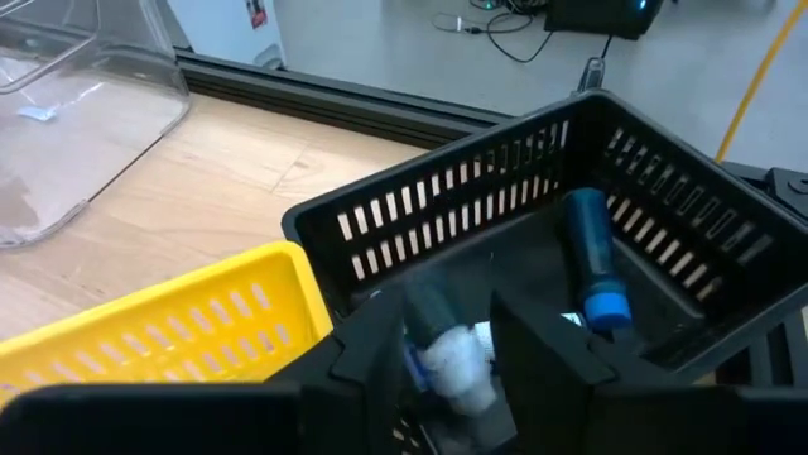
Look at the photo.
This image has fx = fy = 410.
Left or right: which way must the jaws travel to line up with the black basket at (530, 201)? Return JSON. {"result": "right"}
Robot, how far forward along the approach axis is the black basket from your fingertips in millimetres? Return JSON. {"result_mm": 102}
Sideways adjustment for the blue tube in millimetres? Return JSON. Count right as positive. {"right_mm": 69}
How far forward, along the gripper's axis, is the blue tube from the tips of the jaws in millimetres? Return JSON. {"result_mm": 64}
